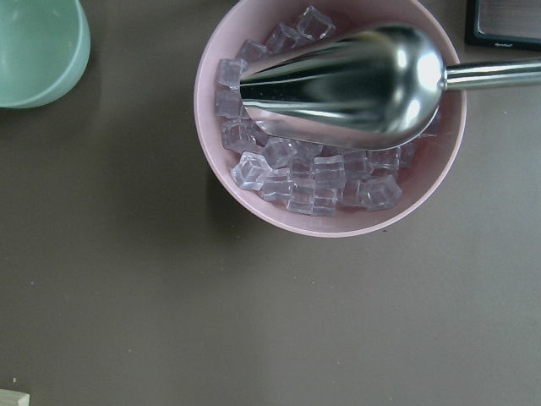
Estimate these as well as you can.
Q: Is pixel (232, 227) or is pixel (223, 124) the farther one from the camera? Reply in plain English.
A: Given pixel (232, 227) and pixel (223, 124), the farther one from the lens is pixel (232, 227).
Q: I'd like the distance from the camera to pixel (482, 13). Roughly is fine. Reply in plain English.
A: The distance between the lens and pixel (482, 13) is 376 mm.
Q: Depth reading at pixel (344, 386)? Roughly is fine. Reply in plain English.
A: Along the camera's viewing axis, pixel (344, 386) is 370 mm out.
